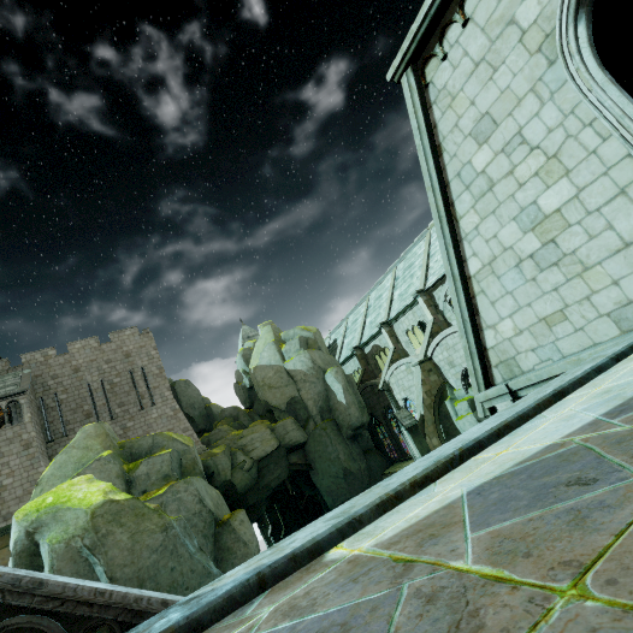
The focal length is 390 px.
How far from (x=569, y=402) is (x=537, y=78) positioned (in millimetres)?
5046

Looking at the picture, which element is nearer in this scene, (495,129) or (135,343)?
(495,129)

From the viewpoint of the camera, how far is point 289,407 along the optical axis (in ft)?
113

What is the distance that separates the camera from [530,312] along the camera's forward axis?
6689 mm

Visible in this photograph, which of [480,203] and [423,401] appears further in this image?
[423,401]

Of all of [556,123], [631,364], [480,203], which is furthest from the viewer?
[480,203]

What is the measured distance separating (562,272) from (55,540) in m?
13.8

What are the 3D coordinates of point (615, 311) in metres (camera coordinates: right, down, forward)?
(4.24, -0.07, 5.63)

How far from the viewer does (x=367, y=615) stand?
1.24 meters

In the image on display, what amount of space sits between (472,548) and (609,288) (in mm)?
5710

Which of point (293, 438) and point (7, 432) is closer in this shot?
point (7, 432)

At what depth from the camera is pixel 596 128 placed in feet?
17.2

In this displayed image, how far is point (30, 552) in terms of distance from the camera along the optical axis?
35.0 ft

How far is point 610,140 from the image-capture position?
517 cm

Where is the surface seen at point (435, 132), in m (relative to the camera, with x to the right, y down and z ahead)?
(2.22, -3.46, 7.32)

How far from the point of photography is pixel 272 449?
30.8 metres

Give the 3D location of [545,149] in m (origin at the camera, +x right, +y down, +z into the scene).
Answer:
(3.40, -2.47, 5.83)

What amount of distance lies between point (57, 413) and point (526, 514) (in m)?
34.8

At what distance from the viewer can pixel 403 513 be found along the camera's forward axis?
2.18 meters

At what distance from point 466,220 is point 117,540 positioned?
12242 millimetres

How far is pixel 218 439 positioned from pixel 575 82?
32145mm

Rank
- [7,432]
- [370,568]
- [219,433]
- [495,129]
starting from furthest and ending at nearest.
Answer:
1. [219,433]
2. [7,432]
3. [495,129]
4. [370,568]

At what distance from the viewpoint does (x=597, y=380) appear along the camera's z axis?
3.38 m
